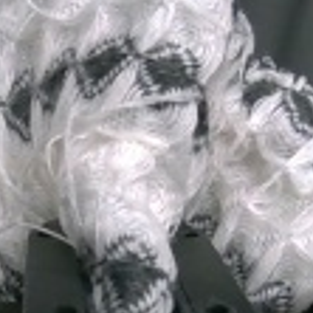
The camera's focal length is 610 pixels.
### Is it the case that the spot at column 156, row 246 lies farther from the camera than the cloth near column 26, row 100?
no

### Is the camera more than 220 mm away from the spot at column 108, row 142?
no

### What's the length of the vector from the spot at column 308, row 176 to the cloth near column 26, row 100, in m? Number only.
0.052

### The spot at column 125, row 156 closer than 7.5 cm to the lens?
no

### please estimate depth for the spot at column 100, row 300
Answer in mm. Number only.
84

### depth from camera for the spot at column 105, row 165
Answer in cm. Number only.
9.5

